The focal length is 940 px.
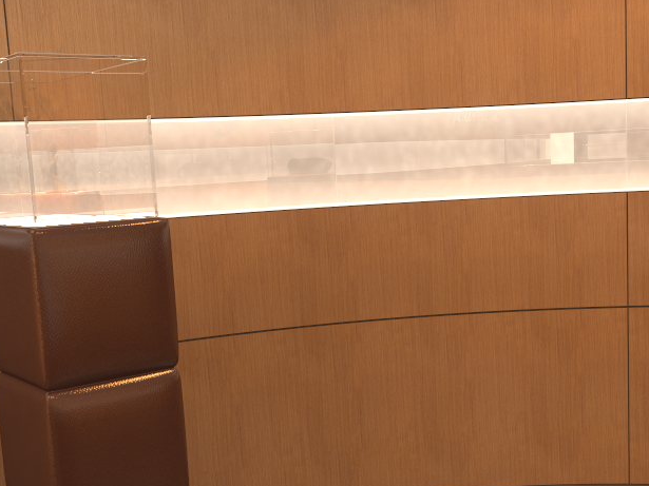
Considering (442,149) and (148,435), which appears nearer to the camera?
(148,435)

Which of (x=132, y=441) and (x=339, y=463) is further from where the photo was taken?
(x=339, y=463)

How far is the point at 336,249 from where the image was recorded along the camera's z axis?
4109 millimetres

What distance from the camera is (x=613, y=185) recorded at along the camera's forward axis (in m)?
4.13

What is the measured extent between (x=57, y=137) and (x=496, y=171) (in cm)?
207

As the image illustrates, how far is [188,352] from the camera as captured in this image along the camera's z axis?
12.9 ft

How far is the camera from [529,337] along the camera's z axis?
4225 mm

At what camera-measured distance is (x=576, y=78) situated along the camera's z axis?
411cm

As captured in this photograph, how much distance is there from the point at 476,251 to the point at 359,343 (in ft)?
2.19

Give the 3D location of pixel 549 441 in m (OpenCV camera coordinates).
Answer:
(1.04, 0.92, 4.26)

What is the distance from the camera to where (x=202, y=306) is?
3.94 metres

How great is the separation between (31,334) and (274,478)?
1668 mm

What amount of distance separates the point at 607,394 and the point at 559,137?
1.19 meters

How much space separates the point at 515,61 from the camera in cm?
412

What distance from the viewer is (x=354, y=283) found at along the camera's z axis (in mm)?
4135

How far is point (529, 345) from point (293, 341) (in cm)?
108

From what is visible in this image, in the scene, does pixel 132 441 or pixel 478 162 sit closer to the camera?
pixel 132 441

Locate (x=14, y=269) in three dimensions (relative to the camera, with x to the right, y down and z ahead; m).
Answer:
(-0.93, 0.08, 2.81)

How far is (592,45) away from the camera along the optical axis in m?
4.09

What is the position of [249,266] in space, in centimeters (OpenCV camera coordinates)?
(-32, 10, 400)

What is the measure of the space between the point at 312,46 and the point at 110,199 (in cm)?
146
